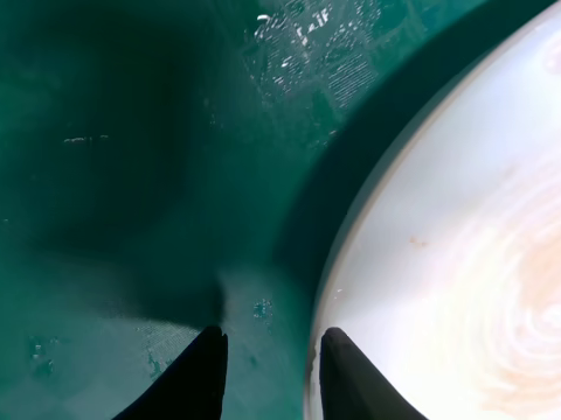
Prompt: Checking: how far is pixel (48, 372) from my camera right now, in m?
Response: 0.097 meters

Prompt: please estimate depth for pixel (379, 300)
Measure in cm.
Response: 11.5 centimeters

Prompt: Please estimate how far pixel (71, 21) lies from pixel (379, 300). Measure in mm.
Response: 104 millimeters

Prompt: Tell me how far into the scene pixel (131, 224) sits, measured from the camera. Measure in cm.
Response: 8.8 centimeters

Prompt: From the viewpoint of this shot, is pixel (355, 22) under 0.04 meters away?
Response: no

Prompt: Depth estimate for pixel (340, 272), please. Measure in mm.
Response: 107 millimeters

